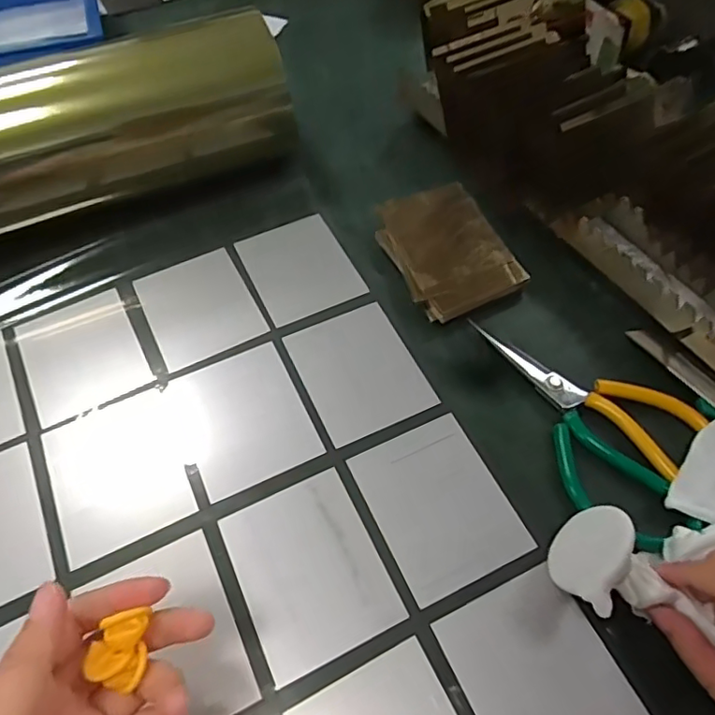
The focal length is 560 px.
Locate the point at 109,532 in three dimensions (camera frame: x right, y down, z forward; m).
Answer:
(-0.153, 0.108, 0.347)

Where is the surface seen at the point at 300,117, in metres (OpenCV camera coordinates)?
(-0.057, -0.243, 0.568)

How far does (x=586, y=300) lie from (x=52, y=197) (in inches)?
17.60

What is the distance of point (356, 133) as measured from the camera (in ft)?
1.78

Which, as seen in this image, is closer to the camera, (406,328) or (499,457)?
(499,457)

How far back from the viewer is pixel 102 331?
16.87 inches

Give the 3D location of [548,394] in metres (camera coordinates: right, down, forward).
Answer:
(0.131, 0.025, 0.387)

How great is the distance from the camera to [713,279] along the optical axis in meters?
0.38

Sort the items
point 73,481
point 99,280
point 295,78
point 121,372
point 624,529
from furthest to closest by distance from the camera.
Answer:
1. point 295,78
2. point 99,280
3. point 121,372
4. point 73,481
5. point 624,529

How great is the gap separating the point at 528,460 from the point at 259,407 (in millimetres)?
183

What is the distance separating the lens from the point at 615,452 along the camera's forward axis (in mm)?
368

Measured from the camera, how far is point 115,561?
34.0 centimetres

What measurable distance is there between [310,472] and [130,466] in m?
0.12

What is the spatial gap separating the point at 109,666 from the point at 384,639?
14.5 cm

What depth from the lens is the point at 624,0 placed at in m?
0.52

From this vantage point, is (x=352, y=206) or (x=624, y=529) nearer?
(x=624, y=529)

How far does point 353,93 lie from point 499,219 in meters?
0.24

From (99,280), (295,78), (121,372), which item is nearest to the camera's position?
(121,372)

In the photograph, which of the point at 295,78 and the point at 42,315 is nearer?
the point at 42,315

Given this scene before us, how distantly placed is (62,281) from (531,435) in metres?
0.38

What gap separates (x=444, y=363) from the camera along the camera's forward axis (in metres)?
0.40

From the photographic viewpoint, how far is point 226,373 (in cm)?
40.8

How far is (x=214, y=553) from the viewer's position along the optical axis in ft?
1.11
